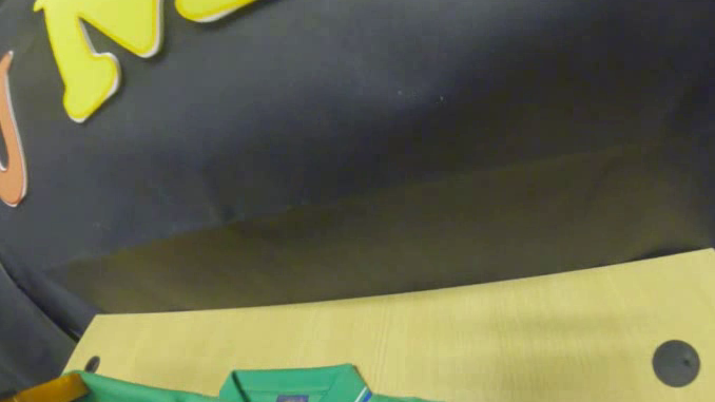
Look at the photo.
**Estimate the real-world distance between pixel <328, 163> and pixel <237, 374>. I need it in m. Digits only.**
0.29

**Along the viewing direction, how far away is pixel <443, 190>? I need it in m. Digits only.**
0.25

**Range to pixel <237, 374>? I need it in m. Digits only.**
0.32

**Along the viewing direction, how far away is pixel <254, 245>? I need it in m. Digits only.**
0.32

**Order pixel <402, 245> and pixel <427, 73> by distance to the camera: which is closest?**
pixel <427, 73>

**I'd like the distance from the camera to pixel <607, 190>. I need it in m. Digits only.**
0.22

